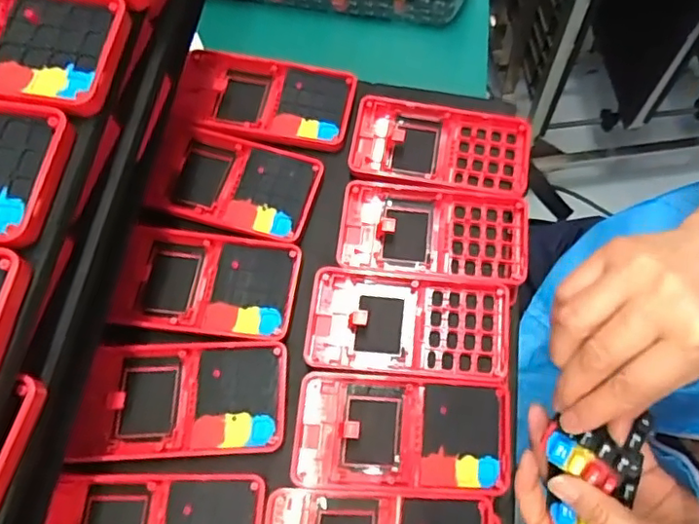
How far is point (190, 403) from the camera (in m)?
0.322
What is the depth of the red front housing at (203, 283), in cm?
35.3
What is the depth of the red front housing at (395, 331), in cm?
35.5
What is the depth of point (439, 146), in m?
0.390
